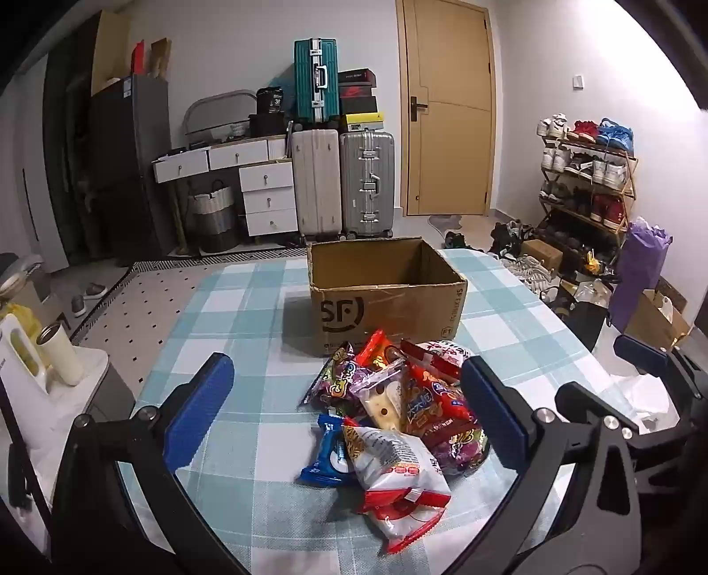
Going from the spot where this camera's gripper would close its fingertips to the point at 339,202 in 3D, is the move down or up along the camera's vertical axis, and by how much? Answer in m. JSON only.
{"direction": "up", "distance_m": 0.623}

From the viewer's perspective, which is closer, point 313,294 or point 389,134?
point 313,294

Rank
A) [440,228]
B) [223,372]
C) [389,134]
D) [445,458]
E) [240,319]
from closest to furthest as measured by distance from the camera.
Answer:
[223,372] < [445,458] < [240,319] < [389,134] < [440,228]

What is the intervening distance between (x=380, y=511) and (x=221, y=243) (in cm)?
227.6

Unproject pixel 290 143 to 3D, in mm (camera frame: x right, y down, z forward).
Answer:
(-419, -996, 1805)

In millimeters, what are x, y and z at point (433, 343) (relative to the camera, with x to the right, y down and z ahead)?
(118, 88, 352)

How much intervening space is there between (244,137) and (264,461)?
223.1 cm

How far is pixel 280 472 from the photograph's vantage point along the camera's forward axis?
254mm

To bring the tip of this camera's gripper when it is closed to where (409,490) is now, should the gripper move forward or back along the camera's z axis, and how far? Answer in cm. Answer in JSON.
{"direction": "forward", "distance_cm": 5.7}

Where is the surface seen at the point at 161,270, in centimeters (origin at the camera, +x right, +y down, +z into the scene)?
(-157.0, -7.3, 191.2)

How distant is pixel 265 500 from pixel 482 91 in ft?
12.084

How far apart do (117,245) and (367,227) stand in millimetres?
2380

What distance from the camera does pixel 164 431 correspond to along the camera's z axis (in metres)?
0.057

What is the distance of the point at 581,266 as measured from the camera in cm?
116.5

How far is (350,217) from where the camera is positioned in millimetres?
2110

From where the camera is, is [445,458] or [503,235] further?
[503,235]

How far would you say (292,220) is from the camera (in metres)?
2.096

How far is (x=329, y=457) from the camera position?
25.0 cm

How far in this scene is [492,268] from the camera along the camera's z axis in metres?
0.679

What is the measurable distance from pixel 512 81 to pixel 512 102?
0.958 ft

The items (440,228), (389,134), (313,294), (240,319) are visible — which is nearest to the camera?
(313,294)

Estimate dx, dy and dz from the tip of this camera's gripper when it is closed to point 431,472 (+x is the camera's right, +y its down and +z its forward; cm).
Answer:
(7.7, 14.3, 6.4)

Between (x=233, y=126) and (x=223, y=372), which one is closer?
(x=223, y=372)

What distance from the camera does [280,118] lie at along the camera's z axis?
1.767 m

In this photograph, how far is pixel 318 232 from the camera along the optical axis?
85.10 inches

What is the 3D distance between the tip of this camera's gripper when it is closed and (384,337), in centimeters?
28.2

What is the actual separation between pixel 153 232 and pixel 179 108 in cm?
125.2
